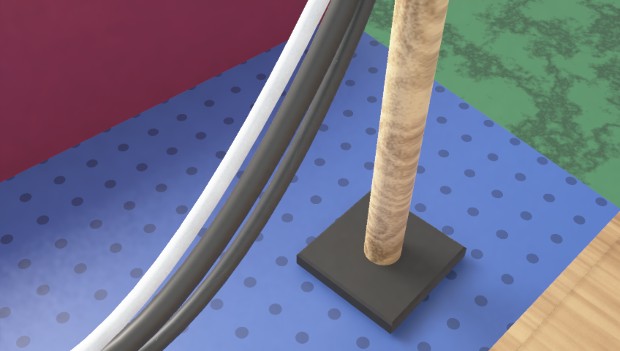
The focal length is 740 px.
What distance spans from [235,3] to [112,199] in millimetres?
222

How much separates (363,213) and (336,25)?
28.1cm

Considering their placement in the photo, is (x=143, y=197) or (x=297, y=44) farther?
(x=143, y=197)

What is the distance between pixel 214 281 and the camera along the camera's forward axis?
395mm

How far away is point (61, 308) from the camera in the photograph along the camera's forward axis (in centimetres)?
56.1

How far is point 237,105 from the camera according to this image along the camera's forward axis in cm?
72.0

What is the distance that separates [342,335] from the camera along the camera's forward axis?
552mm

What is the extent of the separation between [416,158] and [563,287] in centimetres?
18.1

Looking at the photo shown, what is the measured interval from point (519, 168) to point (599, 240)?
329mm

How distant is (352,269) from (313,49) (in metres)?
0.26

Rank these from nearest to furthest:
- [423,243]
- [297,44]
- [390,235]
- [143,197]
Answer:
1. [297,44]
2. [390,235]
3. [423,243]
4. [143,197]

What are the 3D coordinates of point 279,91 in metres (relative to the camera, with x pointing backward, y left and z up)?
(-0.343, 0.014, 0.039)

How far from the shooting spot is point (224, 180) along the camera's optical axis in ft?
1.14

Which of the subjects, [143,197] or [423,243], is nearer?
[423,243]

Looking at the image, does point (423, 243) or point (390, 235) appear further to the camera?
point (423, 243)

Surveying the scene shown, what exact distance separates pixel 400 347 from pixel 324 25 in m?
0.28

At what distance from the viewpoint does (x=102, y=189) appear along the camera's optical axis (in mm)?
643

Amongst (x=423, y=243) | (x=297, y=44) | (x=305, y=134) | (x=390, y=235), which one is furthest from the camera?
(x=423, y=243)

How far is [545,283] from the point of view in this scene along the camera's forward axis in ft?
1.93

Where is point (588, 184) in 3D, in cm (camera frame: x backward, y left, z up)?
(-171.0, -64.5, -2.1)

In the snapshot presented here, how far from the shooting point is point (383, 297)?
1.828 ft

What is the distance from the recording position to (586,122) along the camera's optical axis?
1.85m

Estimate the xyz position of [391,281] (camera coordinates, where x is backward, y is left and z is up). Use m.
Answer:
(-0.567, -0.062, -0.081)
